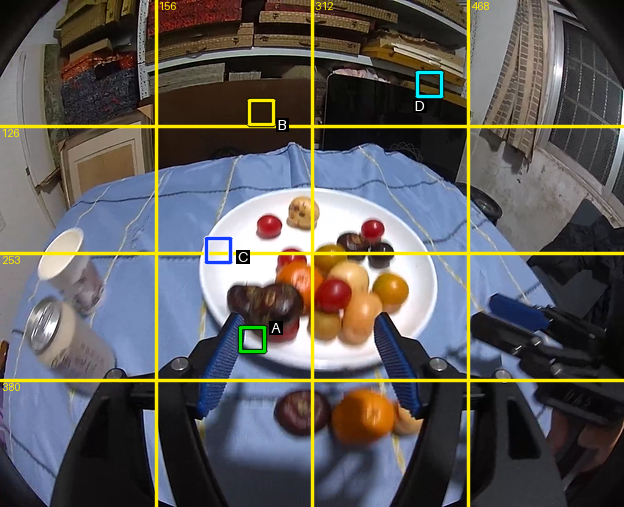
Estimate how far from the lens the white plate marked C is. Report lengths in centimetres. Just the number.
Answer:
25.1
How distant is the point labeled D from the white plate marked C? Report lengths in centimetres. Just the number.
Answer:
156.9
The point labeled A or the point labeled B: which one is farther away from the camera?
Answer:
point labeled B
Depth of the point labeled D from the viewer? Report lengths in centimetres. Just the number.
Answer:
104.5
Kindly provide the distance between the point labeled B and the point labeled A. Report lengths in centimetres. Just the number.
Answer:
113.9
